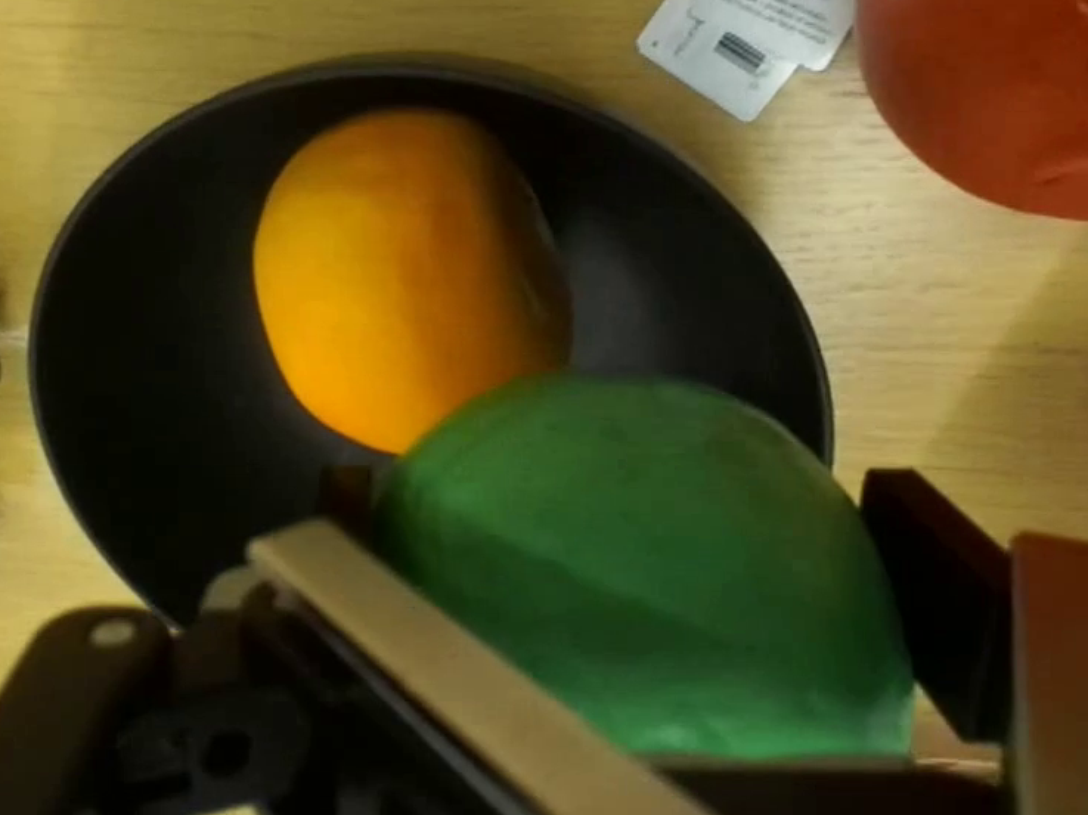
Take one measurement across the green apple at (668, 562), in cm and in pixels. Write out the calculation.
Actual size ≈ 6.6 cm
Opposite edges: (471, 408), (910, 750)
Size in the image = √((910 − 471)² + (750 − 408)²) = 556 px
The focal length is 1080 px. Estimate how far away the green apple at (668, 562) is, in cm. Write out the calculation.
Distance = focal length × actual size ÷ size in the image = 1080 × 6.6 ÷ 556 = 12.8 cm
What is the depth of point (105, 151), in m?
0.280
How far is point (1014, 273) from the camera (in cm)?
25.6
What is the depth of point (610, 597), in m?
0.121
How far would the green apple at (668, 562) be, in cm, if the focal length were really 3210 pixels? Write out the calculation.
Distance = focal length × actual size ÷ size in the image = 3210 × 6.6 ÷ 556 = 38.1 cm
